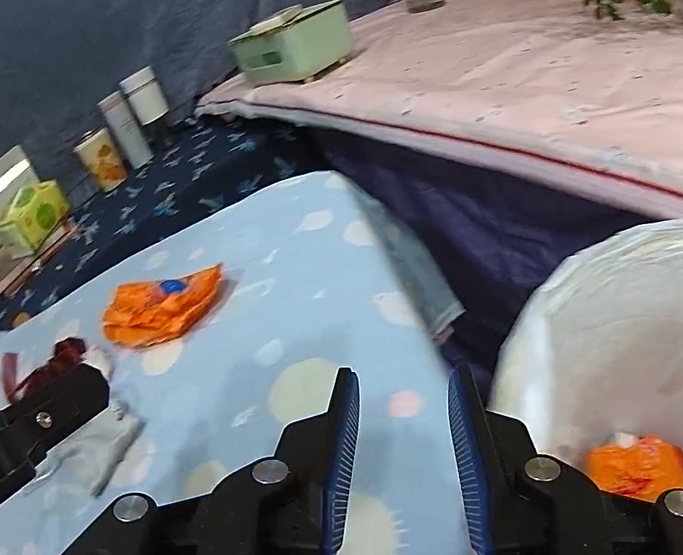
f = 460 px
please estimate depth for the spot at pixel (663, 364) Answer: 302 mm
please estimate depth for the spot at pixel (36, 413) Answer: 120 mm
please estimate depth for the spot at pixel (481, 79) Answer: 506 mm
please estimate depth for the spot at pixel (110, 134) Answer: 970 mm
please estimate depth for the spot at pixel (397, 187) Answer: 835 mm
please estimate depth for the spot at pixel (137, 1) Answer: 862 mm
